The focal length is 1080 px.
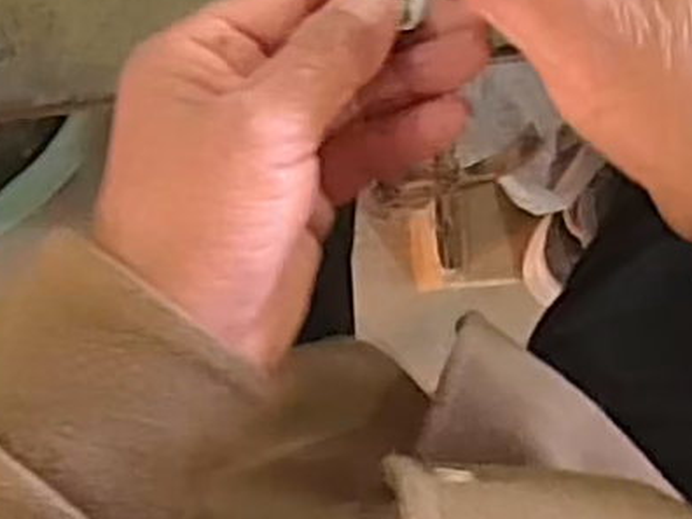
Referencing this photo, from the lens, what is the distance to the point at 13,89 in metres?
0.35

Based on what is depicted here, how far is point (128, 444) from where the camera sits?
0.25 metres

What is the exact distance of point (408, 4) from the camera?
0.924ft

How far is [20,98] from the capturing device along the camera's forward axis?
0.35 m

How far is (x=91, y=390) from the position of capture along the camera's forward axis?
24.7cm

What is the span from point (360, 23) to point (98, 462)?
0.409 ft

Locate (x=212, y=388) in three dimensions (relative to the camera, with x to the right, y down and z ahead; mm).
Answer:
(-32, 30, 257)

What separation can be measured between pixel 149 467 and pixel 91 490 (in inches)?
0.56

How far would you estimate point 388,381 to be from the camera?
44.0 centimetres

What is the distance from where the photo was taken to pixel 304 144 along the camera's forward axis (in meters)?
0.26

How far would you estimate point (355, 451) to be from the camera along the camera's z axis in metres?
0.41

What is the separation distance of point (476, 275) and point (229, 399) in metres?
0.66

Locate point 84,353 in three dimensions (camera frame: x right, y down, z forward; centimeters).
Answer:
(-5.9, 2.1, 24.5)

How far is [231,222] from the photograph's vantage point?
9.89 inches

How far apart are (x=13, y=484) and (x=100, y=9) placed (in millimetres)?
177

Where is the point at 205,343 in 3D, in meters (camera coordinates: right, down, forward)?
(-0.033, 0.019, 0.252)
